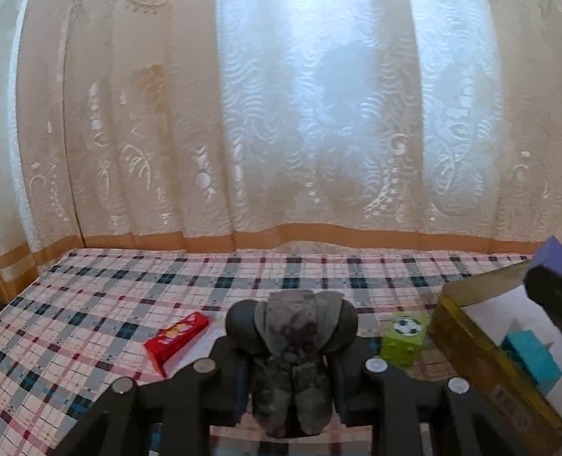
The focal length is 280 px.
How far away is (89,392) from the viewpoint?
16.4 cm

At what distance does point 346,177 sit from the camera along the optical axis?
1.225 feet

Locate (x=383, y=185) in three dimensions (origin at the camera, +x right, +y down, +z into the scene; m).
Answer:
(0.142, -0.061, 0.360)

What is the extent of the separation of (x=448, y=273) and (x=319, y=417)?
0.35 m

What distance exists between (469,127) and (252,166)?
31.4 centimetres

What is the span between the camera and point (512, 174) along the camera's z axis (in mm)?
328

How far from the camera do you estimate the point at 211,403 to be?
0.07 m

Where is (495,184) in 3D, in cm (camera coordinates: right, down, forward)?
(33.6, -7.4, 33.2)

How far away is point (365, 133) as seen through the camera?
0.34m

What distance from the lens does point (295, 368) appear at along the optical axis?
82mm

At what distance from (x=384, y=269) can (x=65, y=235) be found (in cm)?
57.4

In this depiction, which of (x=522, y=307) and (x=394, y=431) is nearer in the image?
(x=394, y=431)

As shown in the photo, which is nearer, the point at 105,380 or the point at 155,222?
the point at 105,380

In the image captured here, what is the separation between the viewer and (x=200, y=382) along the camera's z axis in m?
0.07

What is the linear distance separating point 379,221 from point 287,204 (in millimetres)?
138

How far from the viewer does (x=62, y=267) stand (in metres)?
0.37

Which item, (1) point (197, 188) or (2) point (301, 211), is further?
(2) point (301, 211)
